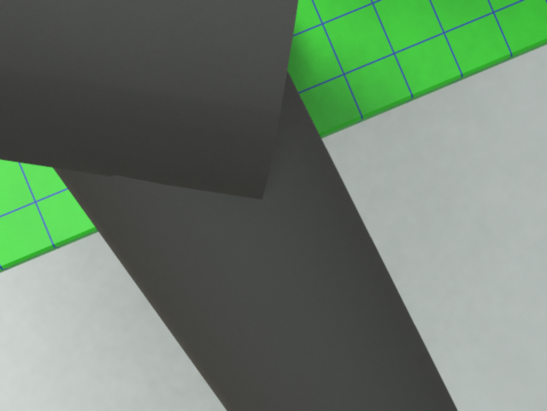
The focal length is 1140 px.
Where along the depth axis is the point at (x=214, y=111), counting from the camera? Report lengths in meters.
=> approximately 0.293 metres
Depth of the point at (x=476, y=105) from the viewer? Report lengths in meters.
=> approximately 1.675 metres
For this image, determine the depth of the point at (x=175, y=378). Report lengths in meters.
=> approximately 1.629 metres
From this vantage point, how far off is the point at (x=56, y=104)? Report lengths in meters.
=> approximately 0.296 metres
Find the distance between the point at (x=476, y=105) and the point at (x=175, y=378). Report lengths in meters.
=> approximately 0.592 metres
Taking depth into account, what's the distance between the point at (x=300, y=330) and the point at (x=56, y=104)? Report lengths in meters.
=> approximately 0.122 metres
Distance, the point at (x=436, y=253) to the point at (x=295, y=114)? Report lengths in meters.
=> approximately 1.331 metres
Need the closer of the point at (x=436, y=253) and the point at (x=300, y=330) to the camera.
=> the point at (x=300, y=330)
